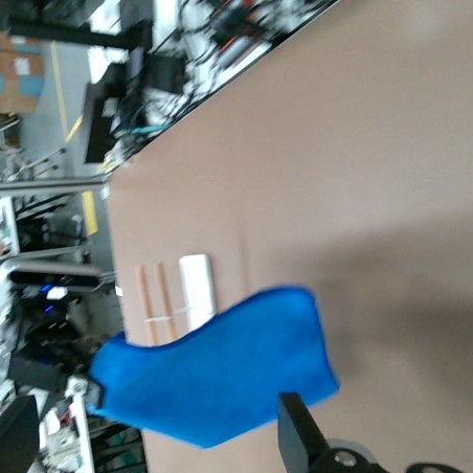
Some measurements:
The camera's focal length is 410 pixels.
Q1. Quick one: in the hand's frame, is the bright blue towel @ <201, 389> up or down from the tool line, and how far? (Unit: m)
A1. 0.118 m down

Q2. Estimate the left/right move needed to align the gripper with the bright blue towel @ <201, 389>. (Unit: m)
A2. 0.031 m to the right

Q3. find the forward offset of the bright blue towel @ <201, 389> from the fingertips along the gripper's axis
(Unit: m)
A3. About 0.259 m

